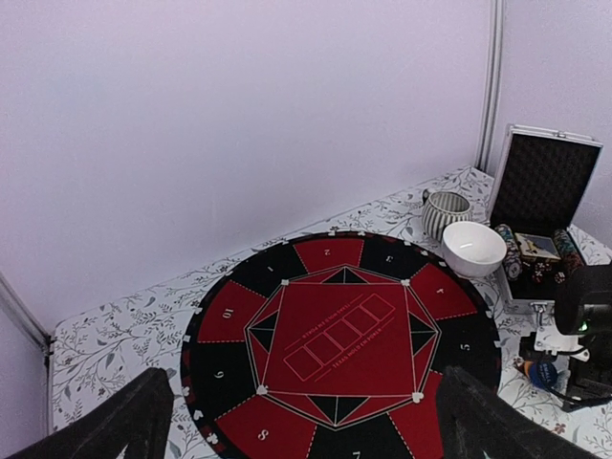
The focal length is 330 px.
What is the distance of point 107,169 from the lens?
43.6 cm

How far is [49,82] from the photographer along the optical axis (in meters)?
0.330

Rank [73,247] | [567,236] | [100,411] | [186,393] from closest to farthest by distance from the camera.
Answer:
[100,411] → [186,393] → [73,247] → [567,236]

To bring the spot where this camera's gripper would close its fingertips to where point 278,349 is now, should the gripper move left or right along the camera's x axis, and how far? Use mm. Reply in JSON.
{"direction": "left", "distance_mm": 34}

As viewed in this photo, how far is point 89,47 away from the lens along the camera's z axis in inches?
13.31

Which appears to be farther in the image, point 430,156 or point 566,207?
point 430,156

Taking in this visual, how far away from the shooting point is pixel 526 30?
22.46 inches

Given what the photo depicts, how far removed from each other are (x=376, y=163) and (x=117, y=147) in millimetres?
510

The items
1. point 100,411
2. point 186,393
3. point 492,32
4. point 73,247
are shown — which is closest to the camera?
point 100,411

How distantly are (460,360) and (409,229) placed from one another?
1.014 ft

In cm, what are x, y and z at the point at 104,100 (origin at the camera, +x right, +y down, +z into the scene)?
(-28.4, -17.8, 38.7)

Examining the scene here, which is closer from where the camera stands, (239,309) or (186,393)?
(186,393)

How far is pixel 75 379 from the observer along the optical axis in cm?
40.0

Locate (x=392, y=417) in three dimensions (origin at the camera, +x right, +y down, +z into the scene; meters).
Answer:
(0.112, 0.238, 0.345)

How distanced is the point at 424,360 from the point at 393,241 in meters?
0.263

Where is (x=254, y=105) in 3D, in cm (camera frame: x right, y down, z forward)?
(-7.7, -19.4, 50.4)

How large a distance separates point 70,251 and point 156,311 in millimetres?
185

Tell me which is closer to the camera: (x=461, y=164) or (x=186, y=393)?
(x=186, y=393)

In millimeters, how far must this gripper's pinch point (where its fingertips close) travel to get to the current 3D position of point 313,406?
328

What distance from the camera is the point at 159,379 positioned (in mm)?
88

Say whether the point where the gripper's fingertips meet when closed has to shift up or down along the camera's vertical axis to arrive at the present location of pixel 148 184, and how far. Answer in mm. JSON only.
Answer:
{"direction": "up", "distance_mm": 117}

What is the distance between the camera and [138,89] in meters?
0.404

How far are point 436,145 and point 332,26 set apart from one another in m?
0.414

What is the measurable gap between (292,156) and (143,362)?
43.3 cm

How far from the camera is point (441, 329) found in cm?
44.0

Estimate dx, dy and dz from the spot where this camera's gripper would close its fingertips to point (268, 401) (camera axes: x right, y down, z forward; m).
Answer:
(-0.044, 0.176, 0.286)

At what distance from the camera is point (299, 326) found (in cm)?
47.6
